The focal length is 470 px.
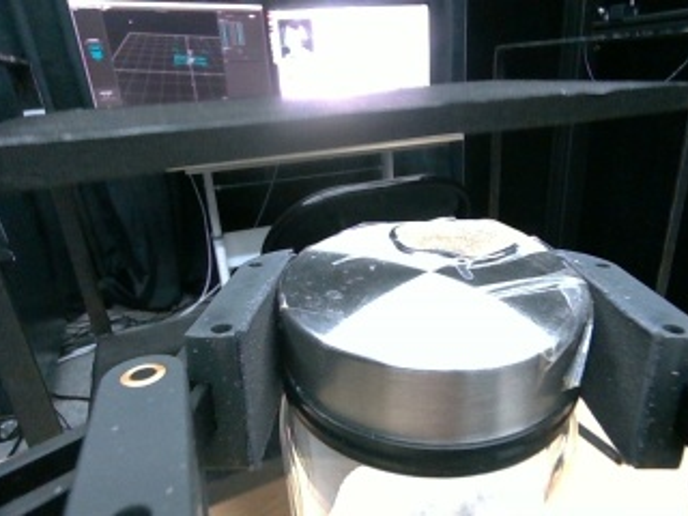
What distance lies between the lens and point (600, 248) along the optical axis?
4.650ft

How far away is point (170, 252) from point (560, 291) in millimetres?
2181

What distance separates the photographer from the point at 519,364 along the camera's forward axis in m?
0.065

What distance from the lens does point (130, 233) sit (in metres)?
2.052

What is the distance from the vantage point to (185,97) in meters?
1.889

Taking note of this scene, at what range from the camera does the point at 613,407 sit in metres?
0.077

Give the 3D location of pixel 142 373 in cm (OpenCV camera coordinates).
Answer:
(-2.9, 1.7, 7.0)

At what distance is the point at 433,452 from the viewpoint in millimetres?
68

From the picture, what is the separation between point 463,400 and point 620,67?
148.4cm

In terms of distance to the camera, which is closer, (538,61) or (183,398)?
(183,398)

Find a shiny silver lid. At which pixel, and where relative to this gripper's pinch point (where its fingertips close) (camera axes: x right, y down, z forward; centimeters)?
(435, 332), offset (-0.3, 0.4, -4.2)

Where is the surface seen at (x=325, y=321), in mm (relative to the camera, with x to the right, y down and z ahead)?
(-3, 10, 76)

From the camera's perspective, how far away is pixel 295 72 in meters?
2.018

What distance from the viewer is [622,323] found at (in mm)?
74

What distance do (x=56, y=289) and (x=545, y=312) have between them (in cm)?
236.4

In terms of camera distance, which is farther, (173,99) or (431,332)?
(173,99)

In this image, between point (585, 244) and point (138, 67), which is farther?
point (138, 67)

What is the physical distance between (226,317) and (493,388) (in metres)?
0.043
